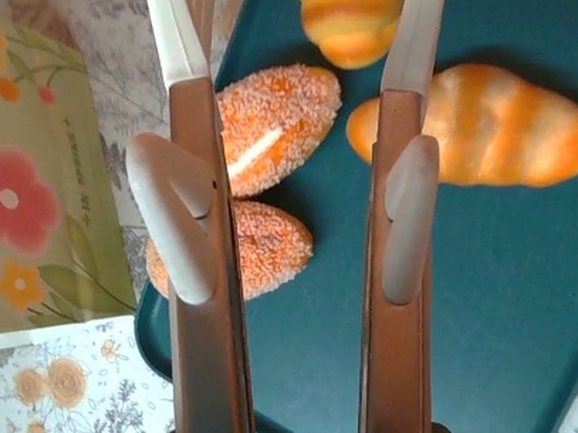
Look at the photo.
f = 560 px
The distance between the lens and the spot at column 0, row 4 is 19 inches.
Looking through the camera, the spot at column 296, row 107 is about 12 inches away.
The z-distance from the camera to the spot at column 389, row 270 is 3 inches.
In the depth comparison of the spot at column 367, row 13 and the spot at column 565, row 141, the closer one is the spot at column 565, row 141.
Along the camera's viewing axis, the spot at column 368, row 70 is 13 inches out.
The depth of the spot at column 361, row 142 is 12 inches.
Straight-line distance, the spot at column 389, row 270 to the spot at column 296, row 107: 10 inches.
